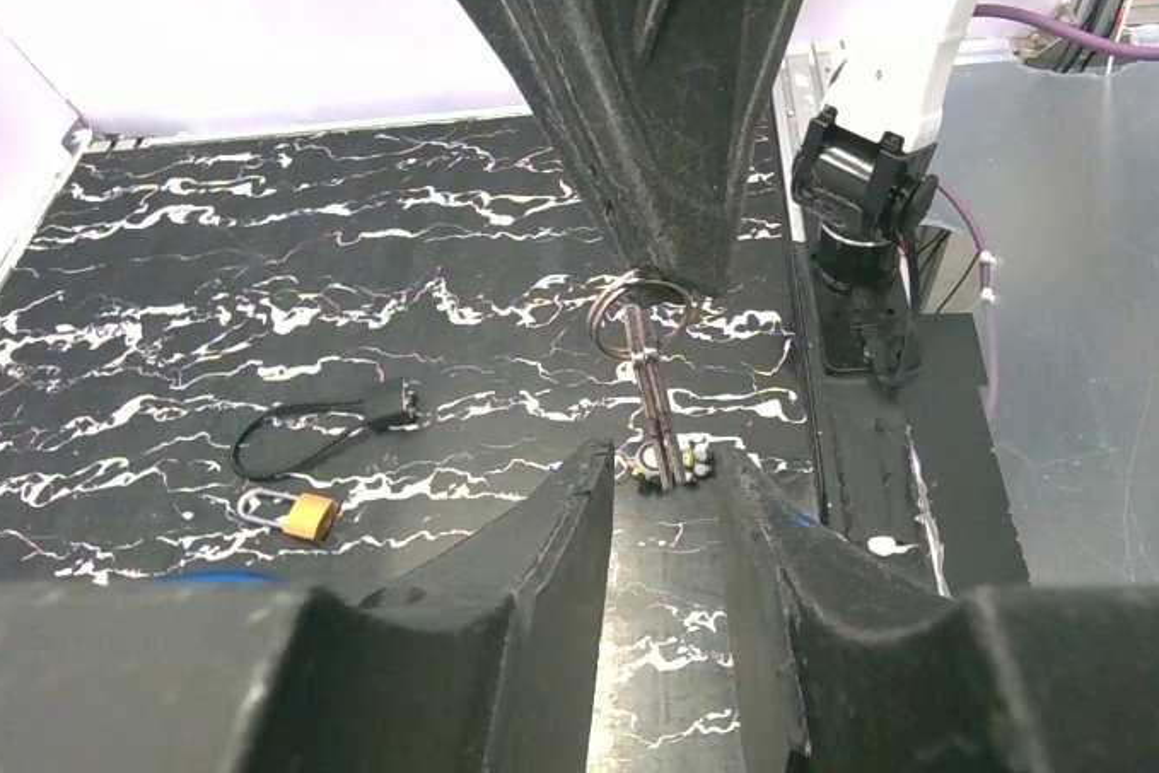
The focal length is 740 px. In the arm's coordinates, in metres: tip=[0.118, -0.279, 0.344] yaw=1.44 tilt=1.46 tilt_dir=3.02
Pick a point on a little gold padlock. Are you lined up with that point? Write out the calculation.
Little gold padlock: at (306, 521)
Spot straight below the gripper: (703, 717)
Error right in the image ≈ -0.267 m
Error up in the image ≈ 0.123 m
Image right, in the arm's axes = (cos(yaw), sin(yaw)) = (cos(1.44), sin(1.44)) = (0.130, 0.991)
Image up, in the arm's axes = (-sin(yaw), cos(yaw)) = (-0.991, 0.130)
Move = error right * image right + error up * image up = -0.267 * (0.130, 0.991) + 0.123 * (-0.991, 0.130) = (-0.157, -0.249) m
Goal = tip + move = (0.118, -0.279) + (-0.157, -0.249) = (-0.039, -0.528) m
Distance to move = sqrt((-0.157)^2 + (-0.249)^2) = 0.294 m
Lined up (within 0.02 m)? 0.294 >= 0.02, so no
